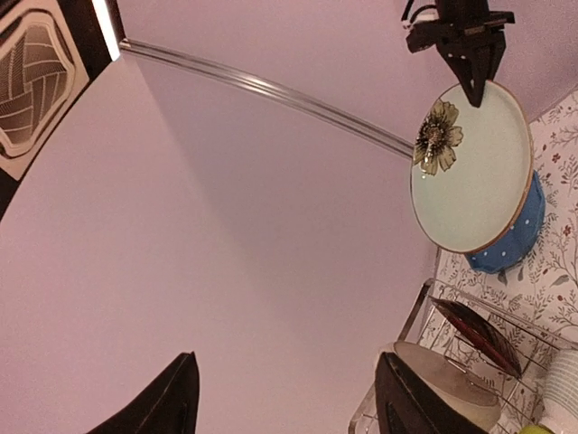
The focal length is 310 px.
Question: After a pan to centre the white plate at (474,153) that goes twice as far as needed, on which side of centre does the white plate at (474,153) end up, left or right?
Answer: left

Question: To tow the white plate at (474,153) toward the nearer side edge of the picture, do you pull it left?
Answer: no

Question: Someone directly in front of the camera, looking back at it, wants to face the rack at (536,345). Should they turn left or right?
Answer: left

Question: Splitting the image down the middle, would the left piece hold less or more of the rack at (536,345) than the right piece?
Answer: less

